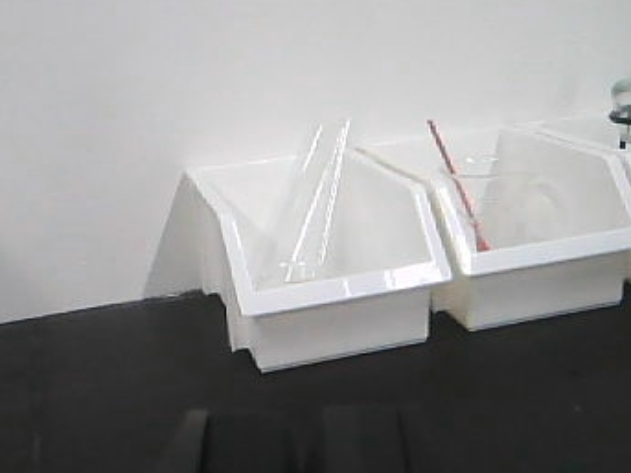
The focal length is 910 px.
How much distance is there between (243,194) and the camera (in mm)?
811

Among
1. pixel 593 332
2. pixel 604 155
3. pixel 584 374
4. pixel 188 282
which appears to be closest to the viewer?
pixel 584 374

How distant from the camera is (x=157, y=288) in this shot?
82.3cm

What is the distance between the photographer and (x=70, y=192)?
2.560ft

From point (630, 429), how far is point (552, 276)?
0.576 ft

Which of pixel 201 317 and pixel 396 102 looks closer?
pixel 201 317

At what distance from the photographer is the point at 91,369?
67.6 cm

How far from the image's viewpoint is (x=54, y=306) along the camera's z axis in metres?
0.801

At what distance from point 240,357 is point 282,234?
169mm

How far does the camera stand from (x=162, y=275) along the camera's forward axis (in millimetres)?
822

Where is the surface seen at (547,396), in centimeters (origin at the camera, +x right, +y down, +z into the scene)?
(14.5, 10.1, 57.3)

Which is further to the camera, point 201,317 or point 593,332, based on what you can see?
point 201,317

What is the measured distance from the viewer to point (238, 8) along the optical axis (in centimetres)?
78.0

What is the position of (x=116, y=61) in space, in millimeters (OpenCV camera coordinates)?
(-167, -147, 763)

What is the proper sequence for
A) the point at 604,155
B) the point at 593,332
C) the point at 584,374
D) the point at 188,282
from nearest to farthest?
the point at 584,374
the point at 593,332
the point at 604,155
the point at 188,282

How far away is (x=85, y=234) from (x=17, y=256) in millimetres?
60

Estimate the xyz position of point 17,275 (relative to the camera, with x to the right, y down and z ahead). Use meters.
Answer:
(-0.259, 0.034, 0.785)

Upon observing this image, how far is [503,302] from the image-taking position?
678mm

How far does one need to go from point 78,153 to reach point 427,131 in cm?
32.3

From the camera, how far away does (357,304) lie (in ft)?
2.101

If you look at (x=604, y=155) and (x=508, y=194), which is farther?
(x=508, y=194)

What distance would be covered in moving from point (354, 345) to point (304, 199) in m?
0.202

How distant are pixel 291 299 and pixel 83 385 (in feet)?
0.549
